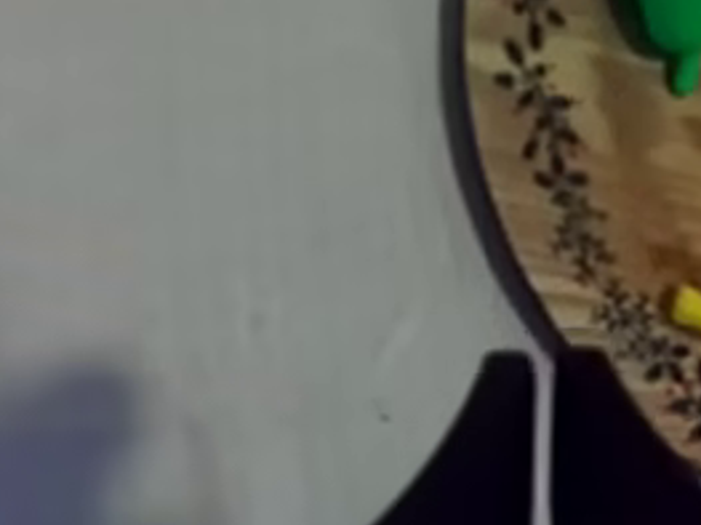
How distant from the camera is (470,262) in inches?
12.92

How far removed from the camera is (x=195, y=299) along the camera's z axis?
311 millimetres

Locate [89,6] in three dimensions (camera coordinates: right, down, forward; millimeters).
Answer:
(-86, -80, 317)

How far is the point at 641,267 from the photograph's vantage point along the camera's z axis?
1.099 ft

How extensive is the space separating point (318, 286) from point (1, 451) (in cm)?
11.1

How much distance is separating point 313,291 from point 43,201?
0.288ft

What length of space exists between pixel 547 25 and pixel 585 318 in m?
0.100

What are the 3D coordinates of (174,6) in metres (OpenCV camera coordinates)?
(-0.058, -0.081, 0.323)

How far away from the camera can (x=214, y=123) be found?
12.59 inches

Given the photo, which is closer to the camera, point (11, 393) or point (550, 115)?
point (11, 393)

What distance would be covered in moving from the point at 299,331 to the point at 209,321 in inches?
1.10

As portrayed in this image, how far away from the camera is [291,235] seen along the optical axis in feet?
1.047

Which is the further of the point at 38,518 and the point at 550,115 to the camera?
the point at 550,115

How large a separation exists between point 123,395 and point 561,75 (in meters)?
0.176

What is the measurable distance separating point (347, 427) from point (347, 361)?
2.0 cm

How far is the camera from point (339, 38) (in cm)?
33.1

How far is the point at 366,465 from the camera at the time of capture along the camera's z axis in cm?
31.3

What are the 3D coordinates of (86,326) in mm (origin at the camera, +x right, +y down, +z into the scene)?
(-80, 20, 305)

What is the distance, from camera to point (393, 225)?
0.325 meters

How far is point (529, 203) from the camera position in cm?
32.8

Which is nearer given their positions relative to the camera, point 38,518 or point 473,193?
point 38,518
